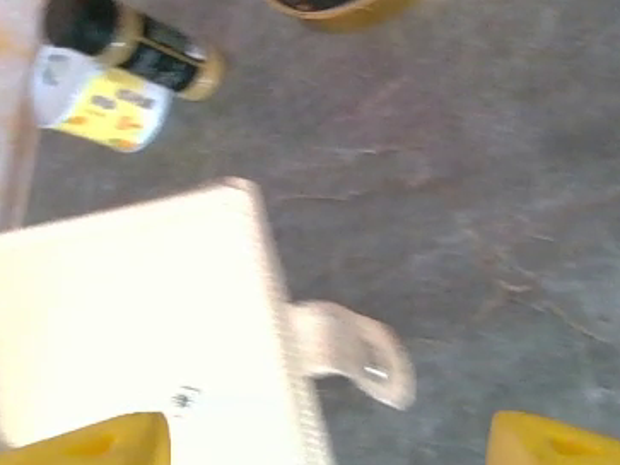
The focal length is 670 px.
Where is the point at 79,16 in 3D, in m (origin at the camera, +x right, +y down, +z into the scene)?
(-0.123, -0.115, 0.352)

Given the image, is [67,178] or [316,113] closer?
[316,113]

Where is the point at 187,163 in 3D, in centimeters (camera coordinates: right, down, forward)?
(-8.0, -4.5, 43.4)

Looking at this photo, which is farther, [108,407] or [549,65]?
[549,65]

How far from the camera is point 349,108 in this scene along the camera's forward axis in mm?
349

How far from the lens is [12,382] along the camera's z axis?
166 mm

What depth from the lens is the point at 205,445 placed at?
17.3 cm

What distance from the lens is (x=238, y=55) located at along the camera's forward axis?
0.419 m

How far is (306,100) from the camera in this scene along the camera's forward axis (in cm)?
37.1

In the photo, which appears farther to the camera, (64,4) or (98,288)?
(64,4)

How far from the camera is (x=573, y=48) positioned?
0.891ft

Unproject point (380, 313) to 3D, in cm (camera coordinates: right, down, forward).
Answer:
(3.3, 3.7, 31.3)

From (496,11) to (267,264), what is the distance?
192 millimetres

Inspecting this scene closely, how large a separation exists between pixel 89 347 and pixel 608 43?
8.85 inches

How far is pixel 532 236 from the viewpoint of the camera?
270 millimetres

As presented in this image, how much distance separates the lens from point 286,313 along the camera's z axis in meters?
0.185

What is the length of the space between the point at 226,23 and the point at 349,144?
150mm

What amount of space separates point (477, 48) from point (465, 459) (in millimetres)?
180

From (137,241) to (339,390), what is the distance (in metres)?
0.180

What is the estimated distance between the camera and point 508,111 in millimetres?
287

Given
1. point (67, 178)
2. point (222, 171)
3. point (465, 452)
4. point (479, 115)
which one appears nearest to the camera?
point (465, 452)

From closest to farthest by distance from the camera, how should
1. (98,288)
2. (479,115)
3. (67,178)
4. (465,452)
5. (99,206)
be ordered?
1. (98,288)
2. (465,452)
3. (479,115)
4. (99,206)
5. (67,178)
